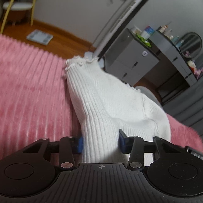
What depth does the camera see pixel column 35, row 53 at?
Roughly 7.8 inches

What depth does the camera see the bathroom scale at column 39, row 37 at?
Roughly 39.1 inches

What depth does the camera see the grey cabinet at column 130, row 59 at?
Roughly 43.4 inches

